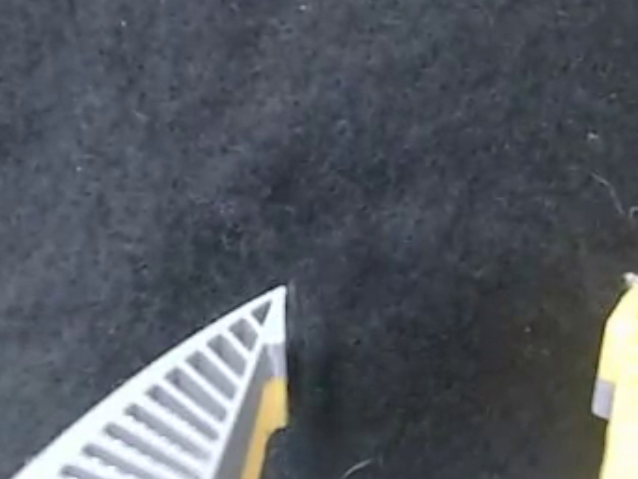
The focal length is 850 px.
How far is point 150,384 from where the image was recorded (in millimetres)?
106

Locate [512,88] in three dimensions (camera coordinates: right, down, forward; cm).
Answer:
(3.0, -2.4, 13.1)

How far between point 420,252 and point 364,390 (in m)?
0.023

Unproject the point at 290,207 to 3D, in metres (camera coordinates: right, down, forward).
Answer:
(-0.005, -0.005, 0.134)

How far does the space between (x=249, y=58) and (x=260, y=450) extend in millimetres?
60

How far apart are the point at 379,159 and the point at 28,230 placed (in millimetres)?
56

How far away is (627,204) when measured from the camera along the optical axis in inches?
5.18

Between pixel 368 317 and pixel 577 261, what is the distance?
0.034 metres

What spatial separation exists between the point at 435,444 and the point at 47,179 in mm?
74

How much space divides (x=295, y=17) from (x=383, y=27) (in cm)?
1.4

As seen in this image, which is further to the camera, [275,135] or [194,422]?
[275,135]

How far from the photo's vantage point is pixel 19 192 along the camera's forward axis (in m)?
0.135

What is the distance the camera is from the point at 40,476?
3.61 inches

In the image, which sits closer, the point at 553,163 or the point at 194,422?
the point at 194,422

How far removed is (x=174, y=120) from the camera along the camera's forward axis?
0.133m

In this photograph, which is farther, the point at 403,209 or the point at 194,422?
the point at 403,209

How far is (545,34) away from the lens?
0.427ft

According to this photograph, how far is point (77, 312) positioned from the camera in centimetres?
13.6

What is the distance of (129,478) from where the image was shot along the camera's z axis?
92mm

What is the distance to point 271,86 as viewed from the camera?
0.132 metres

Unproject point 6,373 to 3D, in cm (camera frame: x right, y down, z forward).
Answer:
(-4.9, 2.1, 13.7)
